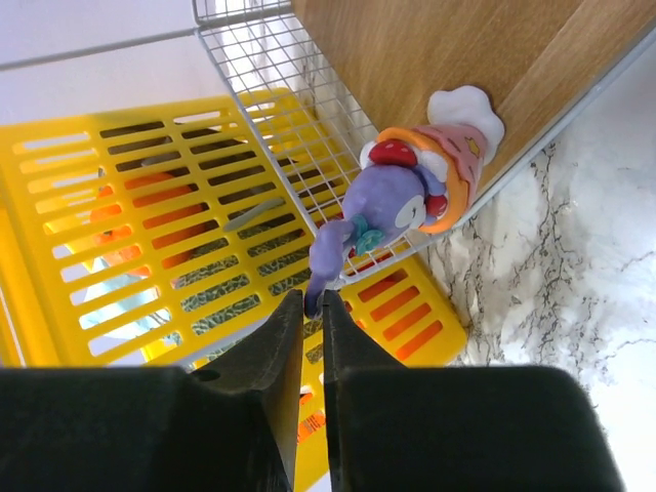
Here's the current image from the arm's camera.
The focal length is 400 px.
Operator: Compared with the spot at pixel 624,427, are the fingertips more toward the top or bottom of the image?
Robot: top
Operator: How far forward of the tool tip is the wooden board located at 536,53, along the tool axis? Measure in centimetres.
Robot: 6.9 cm
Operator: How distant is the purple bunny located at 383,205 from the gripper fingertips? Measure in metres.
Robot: 0.043 m
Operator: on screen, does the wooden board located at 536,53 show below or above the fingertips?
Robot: above
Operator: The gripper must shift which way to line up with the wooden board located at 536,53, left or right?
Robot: right
